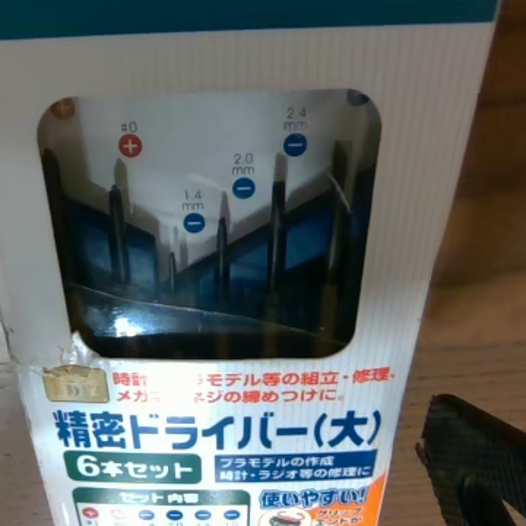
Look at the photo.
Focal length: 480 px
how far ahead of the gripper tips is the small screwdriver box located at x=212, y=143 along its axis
1.3 centimetres.
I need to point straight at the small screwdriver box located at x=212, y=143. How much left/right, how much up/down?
Right: 0.4 centimetres, then up: 5.5 centimetres.
